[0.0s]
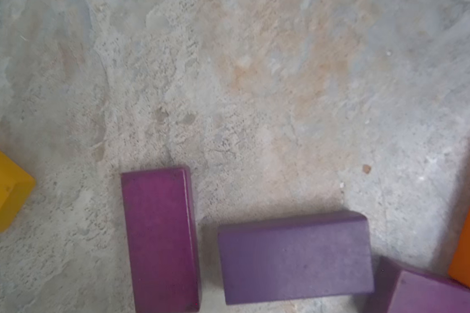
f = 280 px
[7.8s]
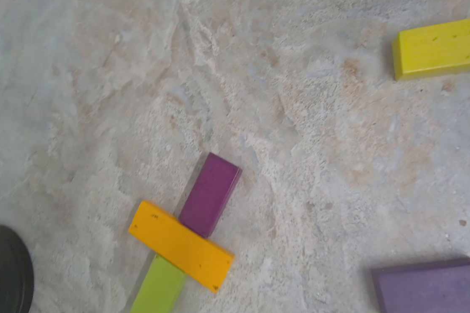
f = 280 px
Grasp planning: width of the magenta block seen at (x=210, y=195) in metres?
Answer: 0.030 m
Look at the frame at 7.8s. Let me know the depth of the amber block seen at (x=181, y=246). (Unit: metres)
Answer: 0.226 m
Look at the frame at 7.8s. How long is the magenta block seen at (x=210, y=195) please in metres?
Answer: 0.059 m
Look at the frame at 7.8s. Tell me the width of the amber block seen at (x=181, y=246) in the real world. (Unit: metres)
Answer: 0.030 m
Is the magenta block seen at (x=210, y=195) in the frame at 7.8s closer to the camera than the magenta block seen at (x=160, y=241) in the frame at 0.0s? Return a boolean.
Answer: false
